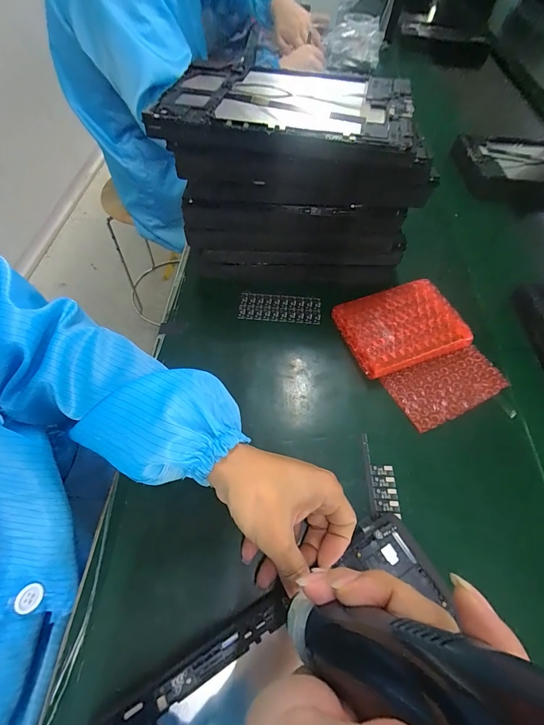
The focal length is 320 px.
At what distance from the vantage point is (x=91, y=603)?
0.242 meters

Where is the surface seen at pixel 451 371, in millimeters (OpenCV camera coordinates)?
(193, 10, 351)

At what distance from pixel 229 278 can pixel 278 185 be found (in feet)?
0.414

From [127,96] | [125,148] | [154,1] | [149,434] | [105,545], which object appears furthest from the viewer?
[125,148]

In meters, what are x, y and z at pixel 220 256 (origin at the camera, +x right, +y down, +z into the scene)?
(-0.063, -0.128, 0.390)

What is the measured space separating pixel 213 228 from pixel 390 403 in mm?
272

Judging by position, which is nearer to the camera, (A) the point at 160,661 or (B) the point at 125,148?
(A) the point at 160,661

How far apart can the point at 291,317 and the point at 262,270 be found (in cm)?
7.2

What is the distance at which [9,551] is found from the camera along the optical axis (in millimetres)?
232

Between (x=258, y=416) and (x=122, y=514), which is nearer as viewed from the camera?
(x=122, y=514)

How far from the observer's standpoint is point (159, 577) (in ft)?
0.827

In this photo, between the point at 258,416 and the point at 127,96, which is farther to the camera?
the point at 127,96

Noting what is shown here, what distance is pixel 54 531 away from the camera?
24.9 centimetres

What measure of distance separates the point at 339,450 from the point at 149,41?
2.197 ft

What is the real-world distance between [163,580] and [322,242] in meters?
0.364

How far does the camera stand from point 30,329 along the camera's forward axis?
0.239 m

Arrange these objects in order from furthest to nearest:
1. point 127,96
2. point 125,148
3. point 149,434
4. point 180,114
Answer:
point 125,148
point 127,96
point 180,114
point 149,434

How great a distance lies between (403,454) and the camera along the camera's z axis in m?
0.304

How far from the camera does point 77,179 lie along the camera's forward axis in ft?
4.803

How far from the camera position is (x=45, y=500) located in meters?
0.239

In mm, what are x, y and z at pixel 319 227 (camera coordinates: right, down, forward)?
(52, -149, 357)

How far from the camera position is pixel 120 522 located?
26.8 centimetres

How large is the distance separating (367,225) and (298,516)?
0.302 metres
